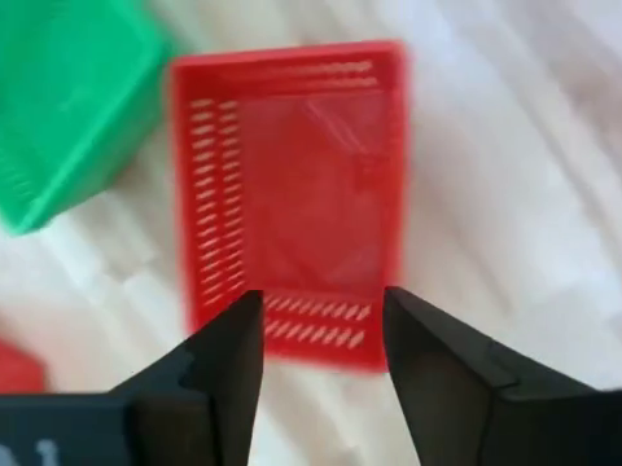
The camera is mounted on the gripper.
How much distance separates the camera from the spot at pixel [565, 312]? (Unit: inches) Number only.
9.6
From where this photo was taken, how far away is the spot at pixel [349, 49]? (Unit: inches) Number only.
7.0
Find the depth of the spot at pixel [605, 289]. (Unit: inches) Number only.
9.3
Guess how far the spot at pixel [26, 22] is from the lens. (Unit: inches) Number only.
9.9
